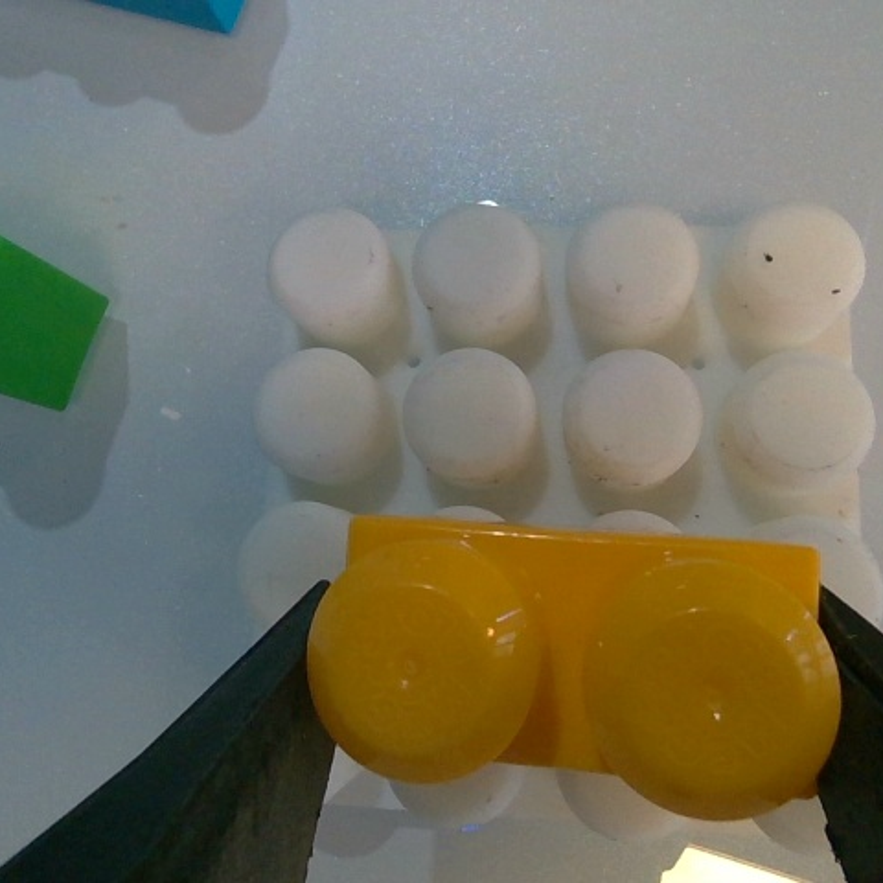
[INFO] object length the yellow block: 2.2 in
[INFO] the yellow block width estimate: 1.1 in
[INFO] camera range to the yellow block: 2.9 in
